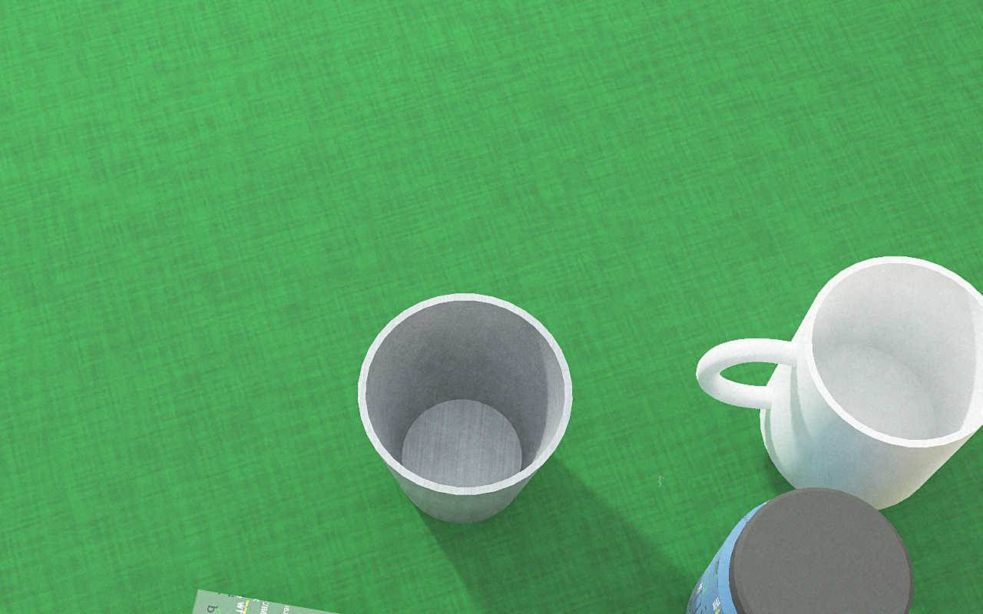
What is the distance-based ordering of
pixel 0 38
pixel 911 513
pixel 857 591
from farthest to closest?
pixel 0 38
pixel 911 513
pixel 857 591

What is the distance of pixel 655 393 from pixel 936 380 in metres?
0.126

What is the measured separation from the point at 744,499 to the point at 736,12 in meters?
0.260

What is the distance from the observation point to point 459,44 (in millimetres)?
778

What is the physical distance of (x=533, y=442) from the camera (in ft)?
2.181

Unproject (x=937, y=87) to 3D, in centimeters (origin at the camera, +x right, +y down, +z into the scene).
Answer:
(22.6, -11.1, 77.7)

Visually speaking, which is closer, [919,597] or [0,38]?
[919,597]

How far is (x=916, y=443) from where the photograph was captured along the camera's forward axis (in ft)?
1.979

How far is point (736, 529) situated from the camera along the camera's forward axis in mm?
589

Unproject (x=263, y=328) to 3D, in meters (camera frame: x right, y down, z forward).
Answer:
(-0.106, 0.010, 0.712)

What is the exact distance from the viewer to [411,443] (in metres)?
0.688

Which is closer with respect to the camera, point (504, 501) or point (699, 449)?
point (504, 501)

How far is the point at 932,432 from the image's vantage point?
69.9 centimetres

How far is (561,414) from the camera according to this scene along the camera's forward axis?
2.007ft

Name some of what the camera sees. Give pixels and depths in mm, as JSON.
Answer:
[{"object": "cup", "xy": [465, 403], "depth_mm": 697}]

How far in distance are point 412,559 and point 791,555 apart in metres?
0.180

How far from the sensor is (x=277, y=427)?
69.3cm

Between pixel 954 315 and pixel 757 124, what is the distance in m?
0.162
